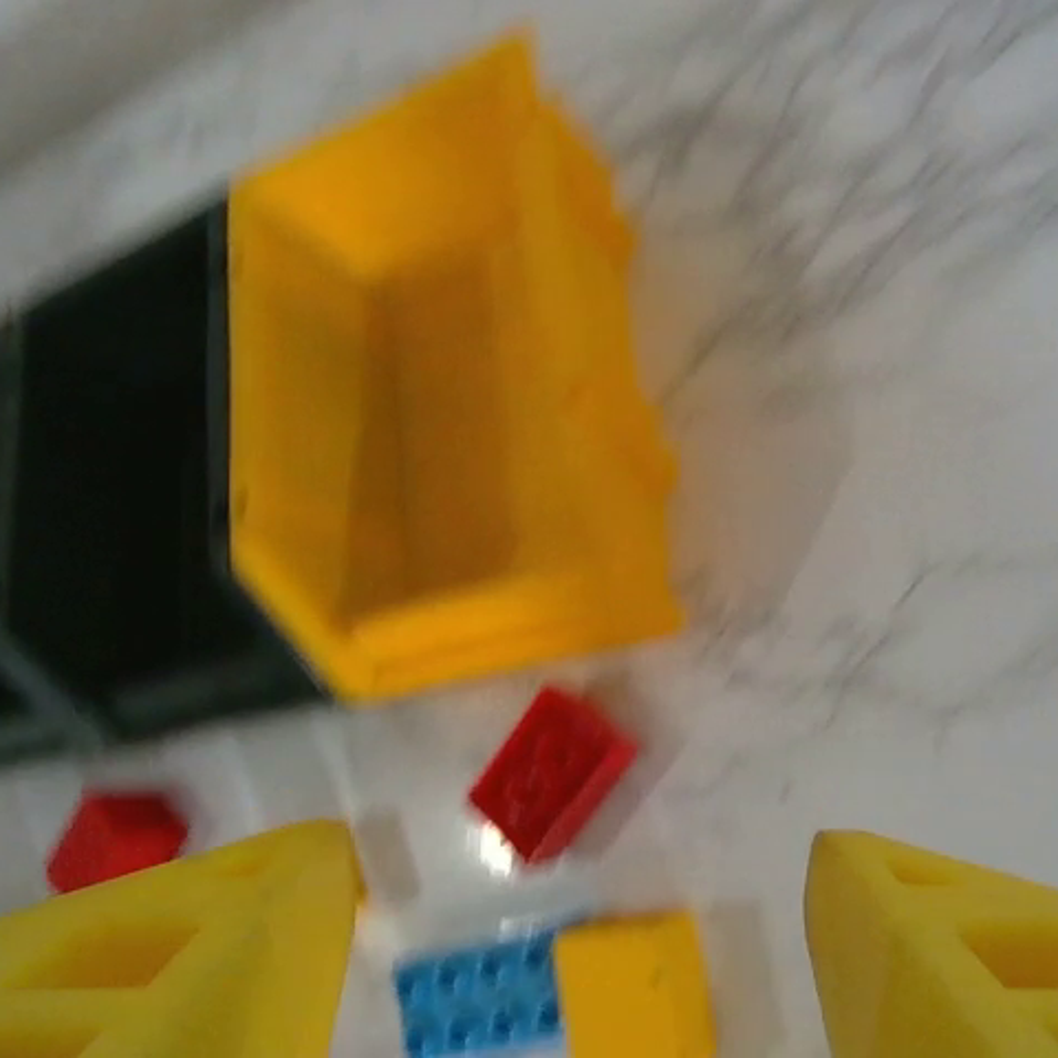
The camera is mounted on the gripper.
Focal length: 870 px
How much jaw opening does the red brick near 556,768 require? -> 3.4 cm
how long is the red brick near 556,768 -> 4.9 cm
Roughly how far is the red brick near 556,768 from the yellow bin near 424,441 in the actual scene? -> 13.8 cm
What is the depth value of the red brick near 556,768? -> 26.3 cm
